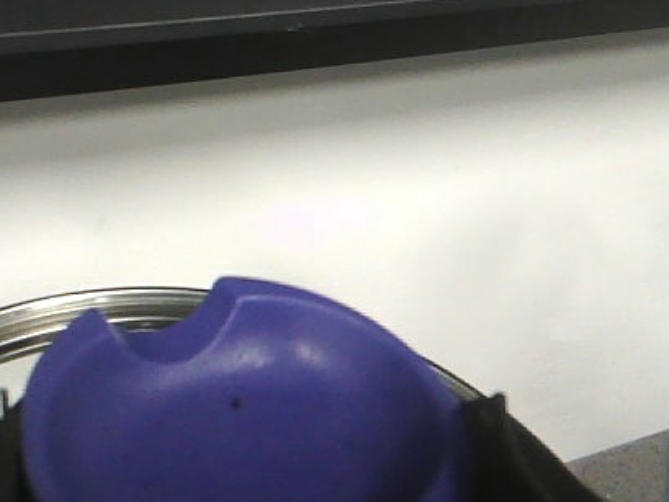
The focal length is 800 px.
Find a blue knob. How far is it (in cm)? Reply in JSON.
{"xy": [255, 460], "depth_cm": 11.1}
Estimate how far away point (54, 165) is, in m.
0.334
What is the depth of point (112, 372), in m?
0.115
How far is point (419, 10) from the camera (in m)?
0.298
